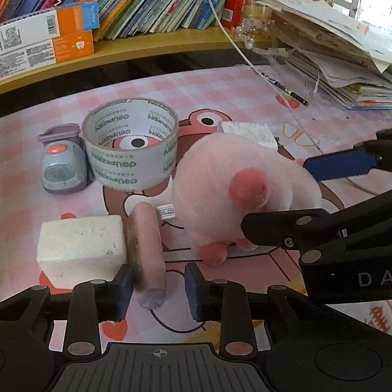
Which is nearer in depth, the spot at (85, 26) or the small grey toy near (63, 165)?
Checking the spot at (85, 26) against the small grey toy near (63, 165), the one with less depth is the small grey toy near (63, 165).

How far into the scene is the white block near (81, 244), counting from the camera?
The white block near (81, 244) has a depth from the camera of 14.1 cm.

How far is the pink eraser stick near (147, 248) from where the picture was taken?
By my estimate, the pink eraser stick near (147, 248) is 15.9 cm from the camera.

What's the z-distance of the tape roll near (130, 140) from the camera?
The depth of the tape roll near (130, 140) is 26.7 cm.

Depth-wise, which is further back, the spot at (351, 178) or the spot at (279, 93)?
Out of the spot at (351, 178) and the spot at (279, 93), the one further from the camera is the spot at (279, 93).

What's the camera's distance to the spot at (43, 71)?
Looking through the camera, the spot at (43, 71) is about 29.5 cm away.

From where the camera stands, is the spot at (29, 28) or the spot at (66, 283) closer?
Looking at the spot at (29, 28) and the spot at (66, 283), the camera sits closer to the spot at (66, 283).

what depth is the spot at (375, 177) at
The spot at (375, 177) appears at a camera distance of 27.8 cm.

